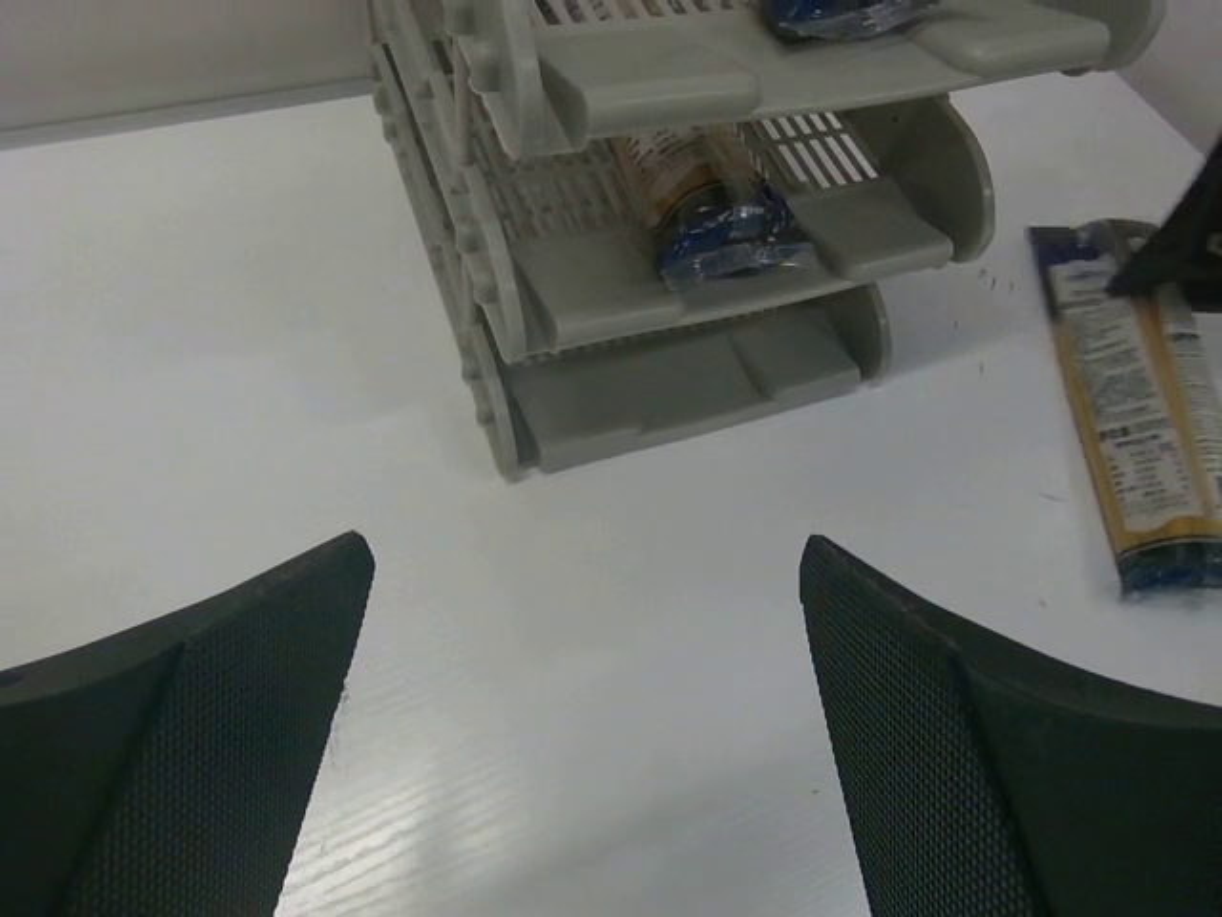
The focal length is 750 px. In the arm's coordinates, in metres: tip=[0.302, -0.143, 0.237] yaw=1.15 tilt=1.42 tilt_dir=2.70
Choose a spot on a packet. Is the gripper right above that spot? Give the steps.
Packet: at (718, 220)
Where the gripper would land: (526, 750)
Gap right in the image ≈ 0.061 m
Gap up in the image ≈ 0.189 m
Image right, in the arm's axes = (cos(yaw), sin(yaw)) = (cos(1.15), sin(1.15)) = (0.408, 0.913)
Image up, in the arm's axes = (-sin(yaw), cos(yaw)) = (-0.913, 0.408)
Move = gap right * image right + gap up * image up = 0.061 * (0.408, 0.913) + 0.189 * (-0.913, 0.408) = (-0.148, 0.133) m
Goal = tip + move = (0.302, -0.143) + (-0.148, 0.133) = (0.154, -0.010) m
Length of the move = sqrt((-0.148)^2 + 0.133^2) = 0.199 m
Lined up (within 0.02 m)? 0.199 >= 0.02, so no
